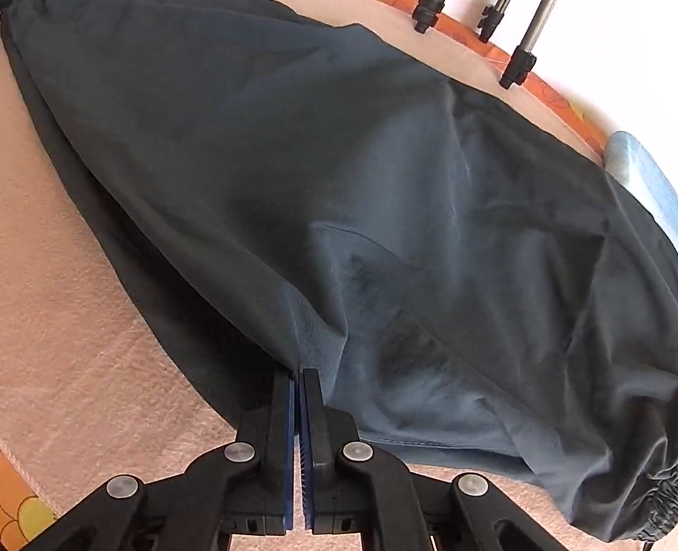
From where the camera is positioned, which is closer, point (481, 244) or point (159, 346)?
point (159, 346)

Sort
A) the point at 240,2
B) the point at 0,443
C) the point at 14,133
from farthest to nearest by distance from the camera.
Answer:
the point at 240,2, the point at 14,133, the point at 0,443

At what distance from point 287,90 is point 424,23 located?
0.784ft

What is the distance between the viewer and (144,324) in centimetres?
15.6

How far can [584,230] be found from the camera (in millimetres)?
225

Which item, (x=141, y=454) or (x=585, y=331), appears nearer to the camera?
(x=141, y=454)

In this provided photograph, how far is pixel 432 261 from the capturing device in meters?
0.189

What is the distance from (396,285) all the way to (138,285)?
121mm

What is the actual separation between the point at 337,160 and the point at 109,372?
0.499ft

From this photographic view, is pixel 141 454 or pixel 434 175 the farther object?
pixel 434 175

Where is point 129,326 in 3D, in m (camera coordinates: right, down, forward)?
(-0.097, 0.024, 0.152)

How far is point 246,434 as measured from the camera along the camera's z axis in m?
0.081

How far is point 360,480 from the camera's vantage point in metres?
0.069

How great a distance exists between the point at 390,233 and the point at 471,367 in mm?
76

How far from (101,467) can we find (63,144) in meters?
0.191

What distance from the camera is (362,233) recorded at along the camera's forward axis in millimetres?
174

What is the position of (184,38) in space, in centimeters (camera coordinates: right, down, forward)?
(-11.3, -18.6, 22.7)

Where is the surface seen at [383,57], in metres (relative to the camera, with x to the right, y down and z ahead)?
(0.041, -0.171, 0.257)

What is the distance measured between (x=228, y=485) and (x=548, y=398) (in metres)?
0.178

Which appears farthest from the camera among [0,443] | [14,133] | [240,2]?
[240,2]

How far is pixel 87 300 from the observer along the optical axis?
0.151 metres

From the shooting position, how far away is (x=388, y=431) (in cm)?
14.6

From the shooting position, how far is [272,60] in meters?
0.227
